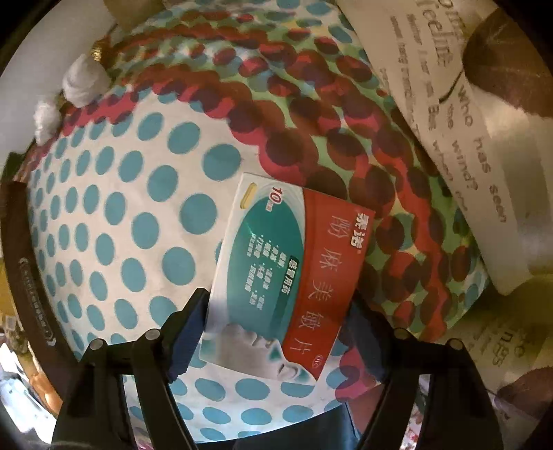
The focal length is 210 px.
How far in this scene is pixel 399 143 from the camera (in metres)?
0.12

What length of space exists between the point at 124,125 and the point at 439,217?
0.25m

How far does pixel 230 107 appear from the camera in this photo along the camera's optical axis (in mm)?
119

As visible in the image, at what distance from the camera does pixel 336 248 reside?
0.317ft

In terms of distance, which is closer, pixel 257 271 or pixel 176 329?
pixel 176 329

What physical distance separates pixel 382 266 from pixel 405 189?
53 millimetres

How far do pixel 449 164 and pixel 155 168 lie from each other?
0.18 metres

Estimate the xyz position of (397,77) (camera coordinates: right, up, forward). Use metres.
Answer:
(0.086, 0.111, 0.101)

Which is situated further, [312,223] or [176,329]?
[312,223]

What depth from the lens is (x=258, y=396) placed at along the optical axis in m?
0.12

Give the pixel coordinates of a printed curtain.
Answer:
(467, 104)

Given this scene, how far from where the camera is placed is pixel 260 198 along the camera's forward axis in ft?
0.32

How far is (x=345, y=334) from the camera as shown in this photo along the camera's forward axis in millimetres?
120

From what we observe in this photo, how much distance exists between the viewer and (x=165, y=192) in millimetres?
120

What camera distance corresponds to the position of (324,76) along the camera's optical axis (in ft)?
0.39

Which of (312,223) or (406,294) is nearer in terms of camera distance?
(312,223)

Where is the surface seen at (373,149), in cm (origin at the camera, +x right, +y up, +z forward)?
(6.3, 5.5, 11.9)

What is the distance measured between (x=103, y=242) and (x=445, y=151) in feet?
0.77
